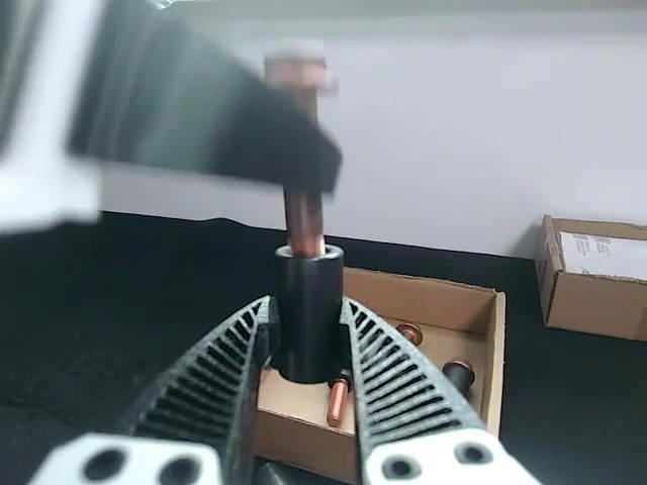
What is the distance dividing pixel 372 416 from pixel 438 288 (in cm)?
27.0

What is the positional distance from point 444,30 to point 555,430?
0.32m

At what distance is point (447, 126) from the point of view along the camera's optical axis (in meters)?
0.42

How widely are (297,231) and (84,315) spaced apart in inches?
13.23

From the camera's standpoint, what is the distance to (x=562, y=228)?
1.365 ft

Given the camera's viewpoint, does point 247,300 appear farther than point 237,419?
Yes

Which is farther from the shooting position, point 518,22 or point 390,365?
point 518,22

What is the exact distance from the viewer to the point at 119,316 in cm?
38.7

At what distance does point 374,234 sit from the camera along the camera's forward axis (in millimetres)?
492

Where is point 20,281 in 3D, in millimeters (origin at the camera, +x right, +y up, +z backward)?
(-289, -44, -447)

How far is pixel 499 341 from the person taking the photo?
0.923 feet

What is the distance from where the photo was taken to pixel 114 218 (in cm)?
58.2

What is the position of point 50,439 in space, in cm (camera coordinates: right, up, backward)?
(-16.2, -12.3, -27.7)

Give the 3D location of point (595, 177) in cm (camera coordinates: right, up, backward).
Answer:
(23.7, 5.0, -39.4)

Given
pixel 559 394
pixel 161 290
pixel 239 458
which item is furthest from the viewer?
pixel 161 290

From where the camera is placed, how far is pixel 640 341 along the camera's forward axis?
336 millimetres

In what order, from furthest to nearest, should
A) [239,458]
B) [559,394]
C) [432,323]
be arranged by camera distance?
[432,323] > [559,394] > [239,458]

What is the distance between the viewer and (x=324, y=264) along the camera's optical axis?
4.73 inches

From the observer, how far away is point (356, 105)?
0.44m

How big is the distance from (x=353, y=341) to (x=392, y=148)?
0.36 m

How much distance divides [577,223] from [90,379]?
41.5cm

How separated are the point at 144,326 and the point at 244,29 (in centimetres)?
29.2

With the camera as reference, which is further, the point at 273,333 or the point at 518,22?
the point at 518,22
